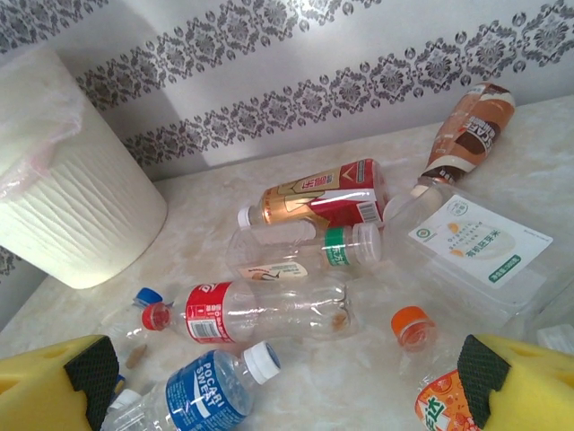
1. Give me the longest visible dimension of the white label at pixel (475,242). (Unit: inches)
~3.3 inches
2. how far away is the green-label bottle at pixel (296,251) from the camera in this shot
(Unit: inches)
~14.7 inches
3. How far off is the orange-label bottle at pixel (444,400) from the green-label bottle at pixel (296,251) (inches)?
~7.8 inches
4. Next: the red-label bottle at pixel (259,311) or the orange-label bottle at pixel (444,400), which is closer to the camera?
the orange-label bottle
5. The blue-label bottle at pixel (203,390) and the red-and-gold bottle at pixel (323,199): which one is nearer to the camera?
the blue-label bottle
